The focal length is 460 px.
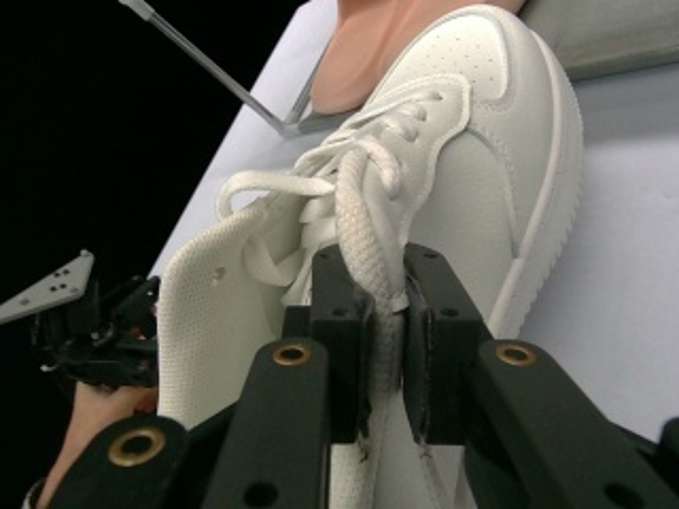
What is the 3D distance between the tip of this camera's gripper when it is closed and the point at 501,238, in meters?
0.057

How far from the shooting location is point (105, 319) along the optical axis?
379 millimetres

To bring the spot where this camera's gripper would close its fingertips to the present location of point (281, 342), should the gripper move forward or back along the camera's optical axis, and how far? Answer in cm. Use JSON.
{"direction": "back", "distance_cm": 3.8}

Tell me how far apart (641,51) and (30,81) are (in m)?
1.163

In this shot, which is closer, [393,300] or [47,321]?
[393,300]

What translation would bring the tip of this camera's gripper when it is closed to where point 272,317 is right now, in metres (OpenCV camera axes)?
(-0.027, 0.012, 0.025)

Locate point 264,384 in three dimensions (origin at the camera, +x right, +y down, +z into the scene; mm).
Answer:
(-11, 18, 64)

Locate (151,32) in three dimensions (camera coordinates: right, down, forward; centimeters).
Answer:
(-46.9, -55.4, 114.0)

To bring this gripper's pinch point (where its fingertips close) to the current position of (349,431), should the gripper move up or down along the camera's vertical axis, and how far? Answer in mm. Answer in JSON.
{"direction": "down", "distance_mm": 24}

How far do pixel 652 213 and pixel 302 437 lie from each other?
0.204 m

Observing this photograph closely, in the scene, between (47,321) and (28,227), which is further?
(28,227)

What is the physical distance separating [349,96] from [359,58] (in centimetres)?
3.4

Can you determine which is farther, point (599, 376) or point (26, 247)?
point (26, 247)

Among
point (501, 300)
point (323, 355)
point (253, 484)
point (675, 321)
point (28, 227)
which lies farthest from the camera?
point (28, 227)

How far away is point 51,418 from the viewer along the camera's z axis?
1.117 m

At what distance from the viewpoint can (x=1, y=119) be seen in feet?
3.192

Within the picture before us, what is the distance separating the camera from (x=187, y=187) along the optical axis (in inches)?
49.42

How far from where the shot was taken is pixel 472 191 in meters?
0.144

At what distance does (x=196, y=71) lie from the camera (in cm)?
122.4

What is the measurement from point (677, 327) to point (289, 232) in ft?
0.490

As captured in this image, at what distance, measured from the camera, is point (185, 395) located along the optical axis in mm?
111

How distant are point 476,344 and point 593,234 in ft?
0.548

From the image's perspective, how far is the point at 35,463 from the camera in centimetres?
110.4

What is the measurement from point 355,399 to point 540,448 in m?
0.034

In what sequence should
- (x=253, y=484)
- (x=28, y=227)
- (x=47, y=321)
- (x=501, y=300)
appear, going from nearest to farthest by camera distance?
1. (x=253, y=484)
2. (x=501, y=300)
3. (x=47, y=321)
4. (x=28, y=227)

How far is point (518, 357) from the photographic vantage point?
0.234ft

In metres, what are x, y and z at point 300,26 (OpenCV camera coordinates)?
(-0.054, -0.312, 0.628)
